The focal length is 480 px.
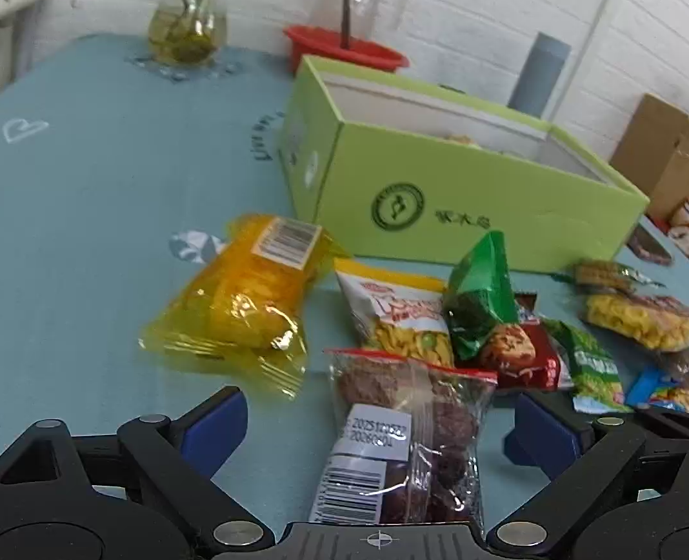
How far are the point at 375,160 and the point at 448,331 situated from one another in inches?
4.24

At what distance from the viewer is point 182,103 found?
1.507 feet

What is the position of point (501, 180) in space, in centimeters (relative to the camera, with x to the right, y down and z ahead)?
(10.4, -6.7, 30.5)

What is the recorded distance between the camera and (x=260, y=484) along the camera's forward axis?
0.178 meters

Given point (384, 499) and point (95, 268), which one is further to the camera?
point (95, 268)

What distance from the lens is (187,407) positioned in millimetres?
196

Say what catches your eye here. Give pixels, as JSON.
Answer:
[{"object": "red tray", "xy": [353, 54]}]

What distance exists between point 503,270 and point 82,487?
0.209 meters

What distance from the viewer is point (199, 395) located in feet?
0.666

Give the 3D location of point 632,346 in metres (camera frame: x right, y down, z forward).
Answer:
(0.228, 0.054, 0.331)

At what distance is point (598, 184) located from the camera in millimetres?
325

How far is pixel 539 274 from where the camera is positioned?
0.379 m

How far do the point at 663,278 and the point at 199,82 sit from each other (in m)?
0.595

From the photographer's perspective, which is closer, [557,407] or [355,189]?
[557,407]

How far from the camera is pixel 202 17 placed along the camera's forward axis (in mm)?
542

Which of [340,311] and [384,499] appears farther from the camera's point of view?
[340,311]

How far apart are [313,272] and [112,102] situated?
334 mm

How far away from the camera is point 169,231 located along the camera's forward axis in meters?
0.287
